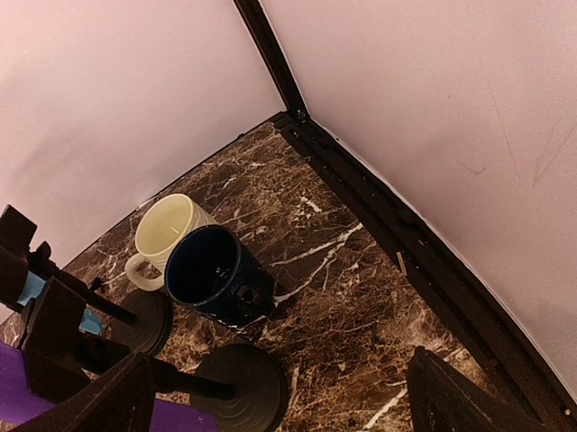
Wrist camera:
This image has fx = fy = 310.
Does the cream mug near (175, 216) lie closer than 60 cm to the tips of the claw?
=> Yep.
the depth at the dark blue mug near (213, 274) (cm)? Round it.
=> 35
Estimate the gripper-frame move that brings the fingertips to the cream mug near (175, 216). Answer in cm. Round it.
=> left 14; down 8; forward 28
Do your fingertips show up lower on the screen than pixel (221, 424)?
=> Nope.
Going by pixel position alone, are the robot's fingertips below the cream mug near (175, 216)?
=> Yep.
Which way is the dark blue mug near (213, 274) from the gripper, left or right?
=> left
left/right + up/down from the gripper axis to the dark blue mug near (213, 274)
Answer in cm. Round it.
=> left 8; down 12
